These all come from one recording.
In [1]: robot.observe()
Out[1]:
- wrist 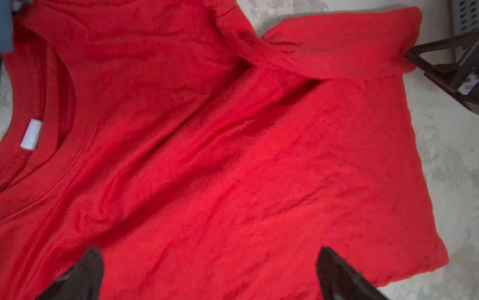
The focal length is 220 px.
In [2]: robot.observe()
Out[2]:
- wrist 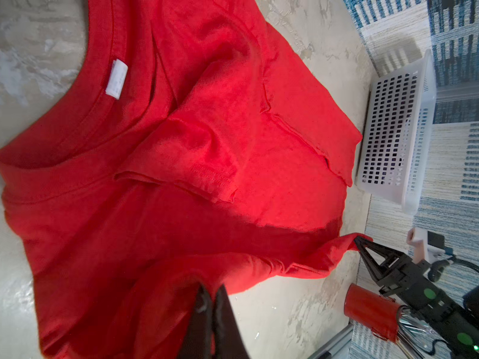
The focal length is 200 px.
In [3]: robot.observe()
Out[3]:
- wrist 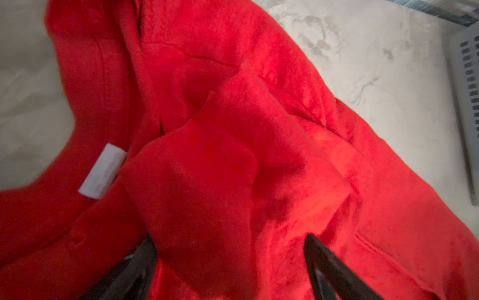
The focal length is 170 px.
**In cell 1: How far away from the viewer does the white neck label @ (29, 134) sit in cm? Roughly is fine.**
Around 18 centimeters.

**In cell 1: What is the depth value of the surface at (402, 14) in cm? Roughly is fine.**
Around 36 centimeters.

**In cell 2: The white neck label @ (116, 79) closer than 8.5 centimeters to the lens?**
No.

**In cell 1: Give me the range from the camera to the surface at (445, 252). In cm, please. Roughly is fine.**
Around 39 centimeters.

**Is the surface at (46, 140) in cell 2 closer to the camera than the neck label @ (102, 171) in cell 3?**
No.

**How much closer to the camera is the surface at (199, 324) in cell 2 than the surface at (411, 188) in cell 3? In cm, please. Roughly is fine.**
13 centimeters.

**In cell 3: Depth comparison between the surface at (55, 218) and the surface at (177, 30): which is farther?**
The surface at (177, 30).

